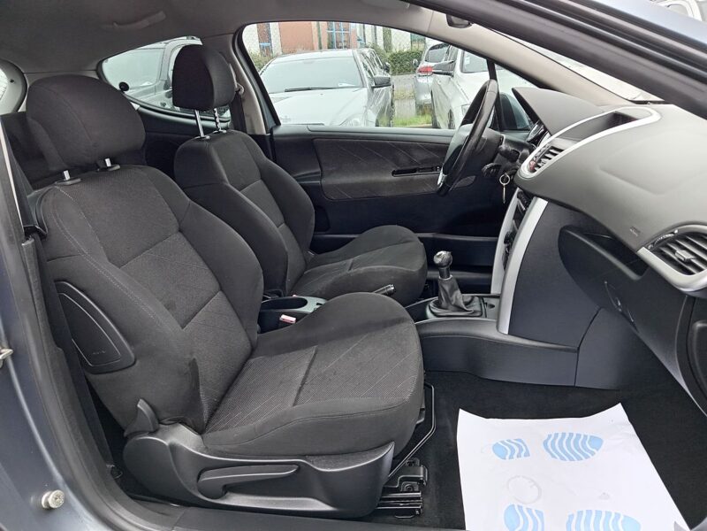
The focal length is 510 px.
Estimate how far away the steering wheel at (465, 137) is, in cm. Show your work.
Edges: (496, 81), (440, 194)
Actual span ≈ 41.7 cm
Span in the image = sqrt((496 - 440)^2 + (194 - 81)^2) = 126 px
Distance = focal length * actual span / span in the image = 510 * 41.7 / 126 = 168.8 cm
